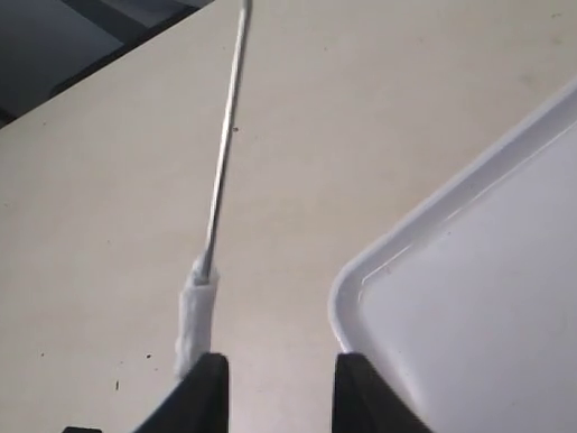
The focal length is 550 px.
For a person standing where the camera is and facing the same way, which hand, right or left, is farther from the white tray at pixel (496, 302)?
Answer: Left.
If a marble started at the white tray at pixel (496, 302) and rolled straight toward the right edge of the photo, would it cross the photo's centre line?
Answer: No.
